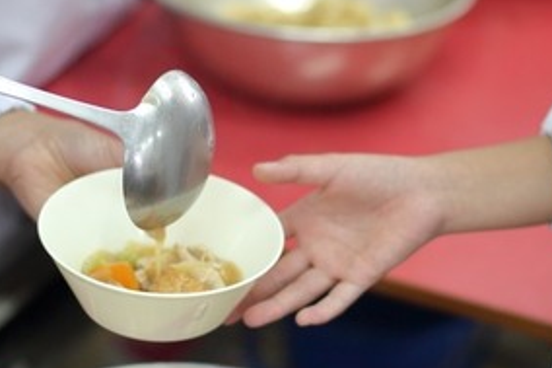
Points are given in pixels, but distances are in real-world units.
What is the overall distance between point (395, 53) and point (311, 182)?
1.48 ft

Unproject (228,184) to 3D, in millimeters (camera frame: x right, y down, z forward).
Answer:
(-34, 0, 999)

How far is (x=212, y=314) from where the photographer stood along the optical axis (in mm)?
887

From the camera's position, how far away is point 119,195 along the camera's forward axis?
39.3 inches

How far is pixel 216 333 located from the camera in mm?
2155

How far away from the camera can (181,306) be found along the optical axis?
857 millimetres

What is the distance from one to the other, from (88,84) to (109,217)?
54 centimetres

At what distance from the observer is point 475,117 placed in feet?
4.86

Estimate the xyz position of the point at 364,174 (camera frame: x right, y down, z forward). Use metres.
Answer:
(0.06, -0.01, 1.01)

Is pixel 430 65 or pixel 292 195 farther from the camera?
pixel 430 65

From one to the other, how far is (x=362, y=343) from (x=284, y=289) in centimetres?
76

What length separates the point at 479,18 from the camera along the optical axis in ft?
5.68

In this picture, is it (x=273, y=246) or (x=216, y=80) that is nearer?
(x=273, y=246)

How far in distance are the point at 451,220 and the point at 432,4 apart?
713mm

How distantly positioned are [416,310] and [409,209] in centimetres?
79

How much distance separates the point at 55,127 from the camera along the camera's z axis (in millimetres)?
1082

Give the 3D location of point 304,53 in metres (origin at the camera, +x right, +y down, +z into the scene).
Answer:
(0.03, -0.13, 1.39)

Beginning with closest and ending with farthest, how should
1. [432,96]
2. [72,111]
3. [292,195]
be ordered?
[72,111] → [292,195] → [432,96]

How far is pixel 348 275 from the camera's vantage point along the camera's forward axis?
1006 mm

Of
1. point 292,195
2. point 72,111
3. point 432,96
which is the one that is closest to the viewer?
point 72,111

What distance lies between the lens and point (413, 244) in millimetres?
1014

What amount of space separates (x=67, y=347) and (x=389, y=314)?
469 millimetres
